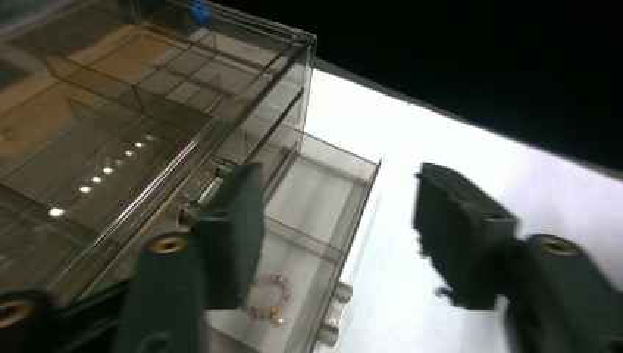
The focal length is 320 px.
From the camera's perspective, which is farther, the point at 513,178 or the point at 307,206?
the point at 513,178

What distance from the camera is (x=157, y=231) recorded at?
113 mm

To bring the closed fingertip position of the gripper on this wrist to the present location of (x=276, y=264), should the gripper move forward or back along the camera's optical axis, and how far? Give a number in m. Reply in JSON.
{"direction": "forward", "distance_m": 0.094}

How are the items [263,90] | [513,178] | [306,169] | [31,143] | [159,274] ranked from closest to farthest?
[159,274] → [263,90] → [31,143] → [306,169] → [513,178]

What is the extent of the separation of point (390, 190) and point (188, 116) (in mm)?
164

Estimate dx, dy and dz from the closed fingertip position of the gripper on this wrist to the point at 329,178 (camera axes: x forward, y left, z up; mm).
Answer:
(143, -5, 6)

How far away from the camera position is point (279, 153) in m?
0.219

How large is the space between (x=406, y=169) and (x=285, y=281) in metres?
0.143

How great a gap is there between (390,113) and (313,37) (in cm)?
15.2

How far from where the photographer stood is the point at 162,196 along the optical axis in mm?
113

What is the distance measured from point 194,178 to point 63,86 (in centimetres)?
13.2

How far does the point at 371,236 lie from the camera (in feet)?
0.757

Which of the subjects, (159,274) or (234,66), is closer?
(159,274)

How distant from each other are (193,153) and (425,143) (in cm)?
23.2

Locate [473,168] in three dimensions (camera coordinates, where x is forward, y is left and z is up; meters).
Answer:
(0.287, -0.146, 0.008)

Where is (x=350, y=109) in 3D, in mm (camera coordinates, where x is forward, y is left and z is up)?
(315, -38, 66)

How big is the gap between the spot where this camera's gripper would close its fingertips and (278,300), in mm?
109

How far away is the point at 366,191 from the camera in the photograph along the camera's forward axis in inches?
9.25

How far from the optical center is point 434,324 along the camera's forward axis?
0.198m

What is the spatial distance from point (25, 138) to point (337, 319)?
0.207 meters

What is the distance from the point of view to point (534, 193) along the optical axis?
0.279m

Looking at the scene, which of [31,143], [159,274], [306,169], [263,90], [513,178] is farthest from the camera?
[513,178]

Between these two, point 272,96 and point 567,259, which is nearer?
point 567,259

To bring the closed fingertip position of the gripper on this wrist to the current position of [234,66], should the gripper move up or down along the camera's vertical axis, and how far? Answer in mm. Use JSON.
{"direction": "up", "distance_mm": 83}

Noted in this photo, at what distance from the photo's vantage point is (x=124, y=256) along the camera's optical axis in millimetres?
101

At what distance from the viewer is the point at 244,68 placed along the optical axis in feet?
0.708

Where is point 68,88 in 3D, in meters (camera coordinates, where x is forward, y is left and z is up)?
(0.188, 0.145, 0.052)
